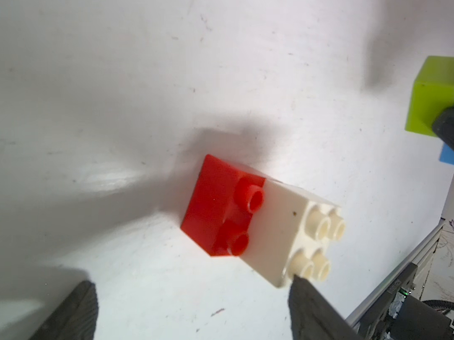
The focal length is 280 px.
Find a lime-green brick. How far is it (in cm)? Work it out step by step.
Location: (438, 81)
Endpoints: (422, 133), (445, 56)
Apparent span = √((445 − 422)² + (133 − 56)²) = 80 px
Real span ≈ 4.4 cm
Depth = focal length × real span ÷ apparent span = 280 × 4.4 ÷ 80 = 15.4 cm
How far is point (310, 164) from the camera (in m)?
0.162
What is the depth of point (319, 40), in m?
0.135
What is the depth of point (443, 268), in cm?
63.0
